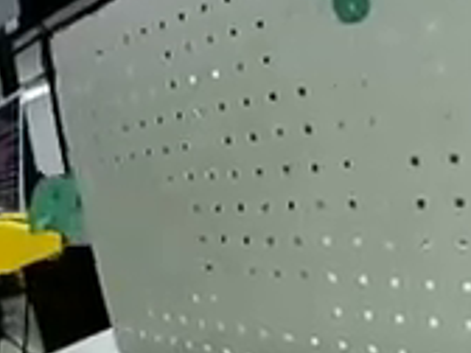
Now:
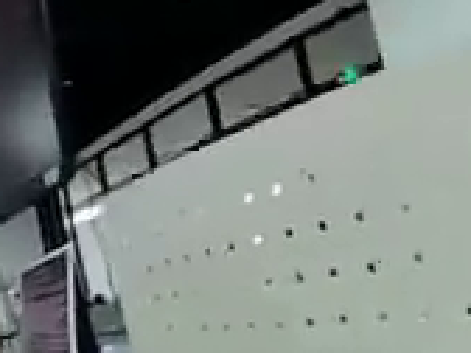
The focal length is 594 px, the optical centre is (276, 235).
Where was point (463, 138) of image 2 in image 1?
out of view
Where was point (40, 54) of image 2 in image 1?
out of view
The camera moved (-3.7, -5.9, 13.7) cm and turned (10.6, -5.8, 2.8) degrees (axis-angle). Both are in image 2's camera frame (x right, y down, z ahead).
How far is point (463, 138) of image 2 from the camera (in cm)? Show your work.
In image 1: out of view, so can't triangulate
Depth by eye ≈ 24.6 cm
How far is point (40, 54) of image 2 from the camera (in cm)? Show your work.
In image 1: out of view, so can't triangulate
Depth by eye ≈ 61.3 cm
